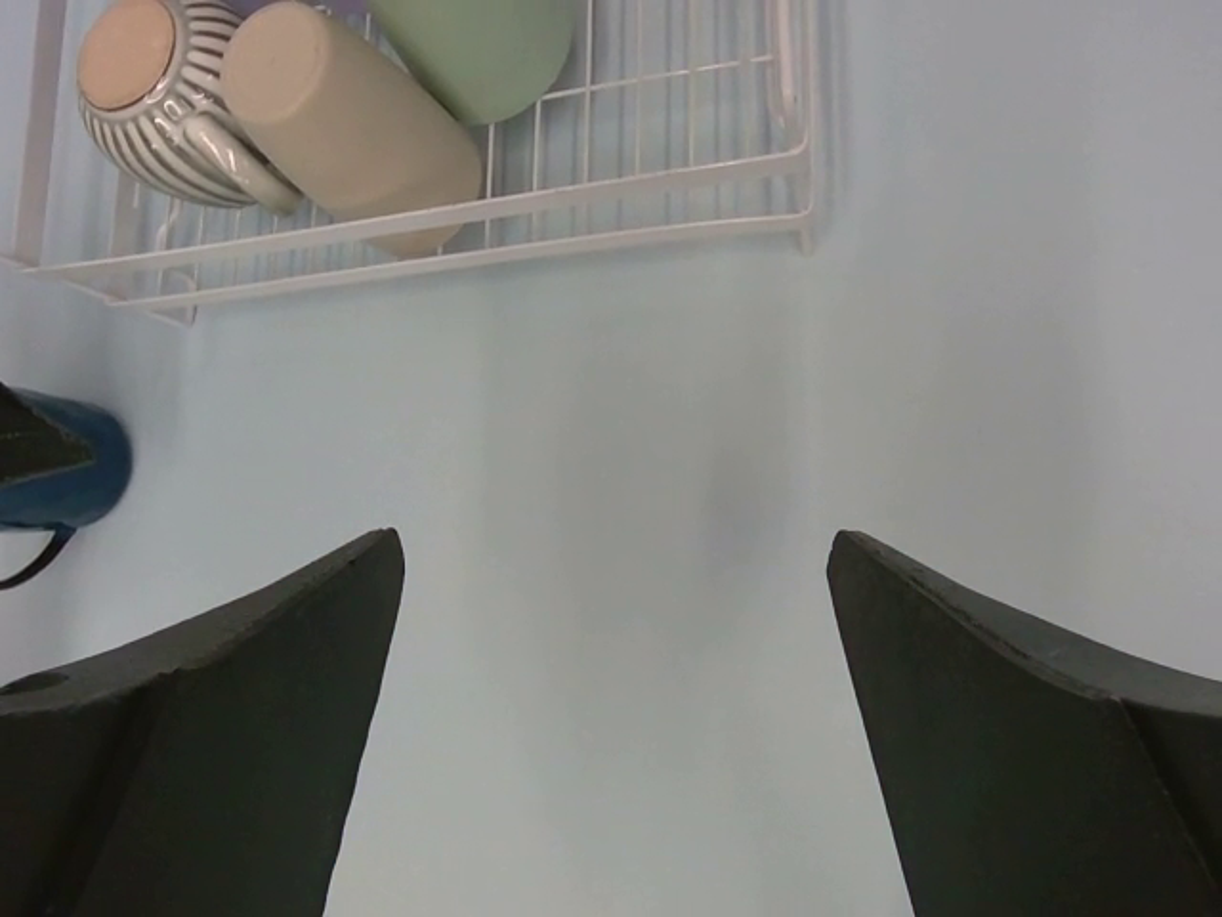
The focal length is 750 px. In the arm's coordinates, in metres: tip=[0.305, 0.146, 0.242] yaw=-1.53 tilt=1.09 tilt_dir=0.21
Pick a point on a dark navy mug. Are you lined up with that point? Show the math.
Dark navy mug: at (69, 478)
Spot straight below the gripper: (762, 573)
Error right in the image ≈ -0.397 m
Error up in the image ≈ 0.058 m
Image right, in the arm's axes = (cos(yaw), sin(yaw)) = (cos(-1.53), sin(-1.53)) = (0.041, -0.999)
Image up, in the arm's axes = (-sin(yaw), cos(yaw)) = (0.999, 0.041)
Move = error right · image right + error up · image up = -0.397 · (0.041, -0.999) + 0.058 · (0.999, 0.041) = (0.042, 0.399) m
Goal = tip + move = (0.305, 0.146) + (0.042, 0.399) = (0.347, 0.545) m
Length of the move = √(0.042² + 0.399²) = 0.401 m
Lined up (within 0.02 m)? 0.401 ≥ 0.02, so no
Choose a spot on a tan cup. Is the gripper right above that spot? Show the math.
Tan cup: at (340, 119)
Spot straight below the gripper: (762, 573)
Error right in the image ≈ -0.140 m
Error up in the image ≈ 0.177 m
Image right, in the arm's axes = (cos(yaw), sin(yaw)) = (cos(-1.53), sin(-1.53)) = (0.041, -0.999)
Image up, in the arm's axes = (-sin(yaw), cos(yaw)) = (0.999, 0.041)
Move = error right · image right + error up · image up = -0.140 · (0.041, -0.999) + 0.177 · (0.999, 0.041) = (0.171, 0.147) m
Goal = tip + move = (0.305, 0.146) + (0.171, 0.147) = (0.476, 0.293) m
Length of the move = √(0.171² + 0.147²) = 0.225 m
Lined up (within 0.02 m)? 0.225 ≥ 0.02, so no
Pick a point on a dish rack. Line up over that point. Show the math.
Dish rack: at (673, 132)
Spot straight below the gripper: (762, 573)
Error right in the image ≈ -0.037 m
Error up in the image ≈ 0.231 m
Image right, in the arm's axes = (cos(yaw), sin(yaw)) = (cos(-1.53), sin(-1.53)) = (0.041, -0.999)
Image up, in the arm's axes = (-sin(yaw), cos(yaw)) = (0.999, 0.041)
Move = error right · image right + error up · image up = -0.037 · (0.041, -0.999) + 0.231 · (0.999, 0.041) = (0.229, 0.046) m
Goal = tip + move = (0.305, 0.146) + (0.229, 0.046) = (0.534, 0.192) m
Length of the move = √(0.229² + 0.046²) = 0.234 m
Lined up to begin with (within 0.02 m)? 0.234 ≥ 0.02, so no
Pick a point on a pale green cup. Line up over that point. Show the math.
Pale green cup: at (485, 56)
Spot straight below the gripper: (762, 573)
Error right in the image ≈ -0.103 m
Error up in the image ≈ 0.231 m
Image right, in the arm's axes = (cos(yaw), sin(yaw)) = (cos(-1.53), sin(-1.53)) = (0.041, -0.999)
Image up, in the arm's axes = (-sin(yaw), cos(yaw)) = (0.999, 0.041)
Move = error right · image right + error up · image up = -0.103 · (0.041, -0.999) + 0.231 · (0.999, 0.041) = (0.227, 0.112) m
Goal = tip + move = (0.305, 0.146) + (0.227, 0.112) = (0.532, 0.258) m
Length of the move = √(0.227² + 0.112²) = 0.253 m
Lined up to begin with (within 0.02 m)? 0.253 ≥ 0.02, so no
